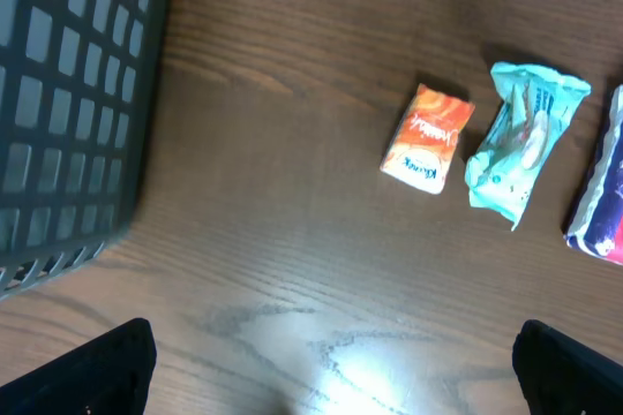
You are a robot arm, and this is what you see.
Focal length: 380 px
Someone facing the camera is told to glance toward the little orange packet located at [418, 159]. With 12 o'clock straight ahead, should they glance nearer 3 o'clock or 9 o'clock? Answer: 9 o'clock
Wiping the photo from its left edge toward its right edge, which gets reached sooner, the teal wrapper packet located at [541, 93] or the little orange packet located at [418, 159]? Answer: the little orange packet
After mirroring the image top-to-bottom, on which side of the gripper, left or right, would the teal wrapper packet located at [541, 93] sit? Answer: right
